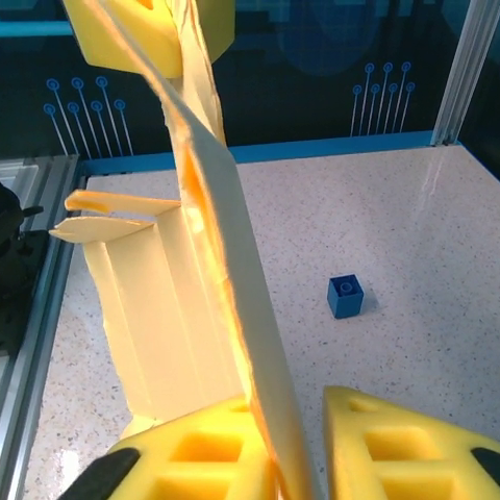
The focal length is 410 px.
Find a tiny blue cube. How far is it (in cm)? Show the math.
Position in the image: (344, 292)
Edges: (345, 276), (345, 317)
Size in pixels = 317 - 276 = 41 px
Physical size: about 4.8 cm
Depth = focal length * physical size / size in pixels = 410 * 4.8 / 41 = 48.0 cm
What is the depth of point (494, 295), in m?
0.53
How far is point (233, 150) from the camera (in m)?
0.78
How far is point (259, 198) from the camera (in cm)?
66.0
